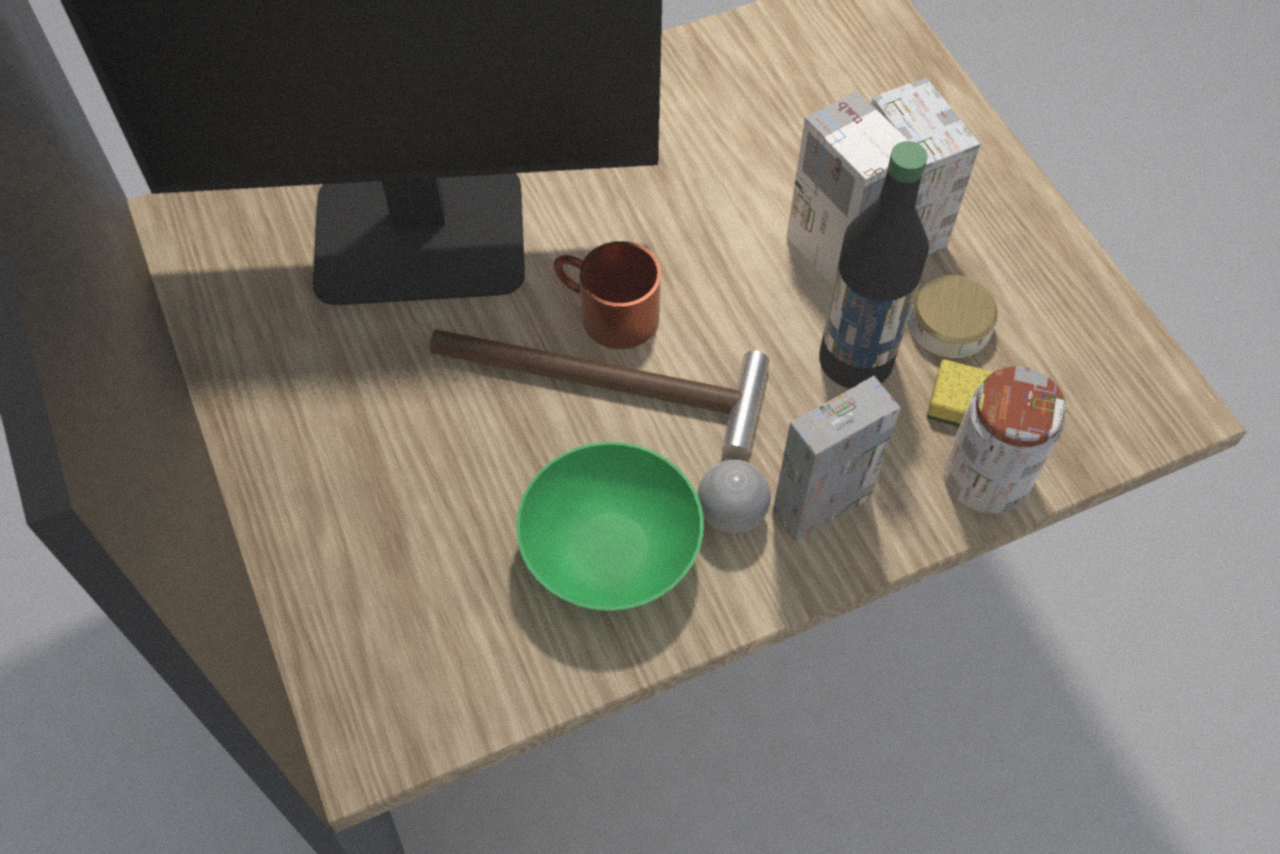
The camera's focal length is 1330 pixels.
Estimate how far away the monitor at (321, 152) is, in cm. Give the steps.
True size ≈ 50.7 cm
Opposite edges: (132, 152), (658, 152)
Size in pixels = 658 − 132 = 526 px
Distance from the camera = focal length × true size ÷ size in pixels = 1330 × 50.7 ÷ 526 = 128.2 cm
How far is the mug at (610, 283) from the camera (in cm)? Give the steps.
True size ≈ 10.7 cm
Opposite edges: (600, 245), (628, 348)
Size in pixels = √((628 − 600)² + (348 − 245)²) = 107 px
Distance from the camera = focal length × true size ÷ size in pixels = 1330 × 10.7 ÷ 107 = 133.0 cm
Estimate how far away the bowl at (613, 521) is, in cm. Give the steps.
True size ≈ 16.2 cm
Opposite edges: (547, 588), (671, 463)
Size in pixels = √((671 − 547)² + (588 − 463)²) = 176 px
Distance from the camera = focal length × true size ÷ size in pixels = 1330 × 16.2 ÷ 176 = 122.4 cm
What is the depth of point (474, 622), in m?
1.20
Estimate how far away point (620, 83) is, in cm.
124.9
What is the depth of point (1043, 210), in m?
1.45
